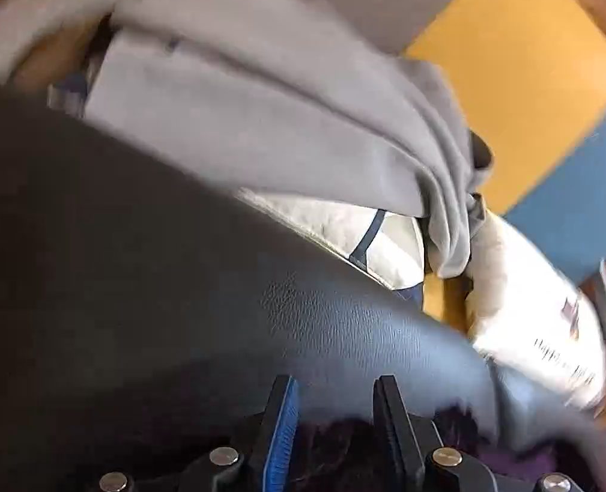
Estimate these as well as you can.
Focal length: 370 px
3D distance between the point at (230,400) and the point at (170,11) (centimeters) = 41.8
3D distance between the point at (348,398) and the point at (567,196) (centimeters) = 77.1
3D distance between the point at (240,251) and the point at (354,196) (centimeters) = 23.4
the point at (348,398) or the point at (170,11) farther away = point at (170,11)
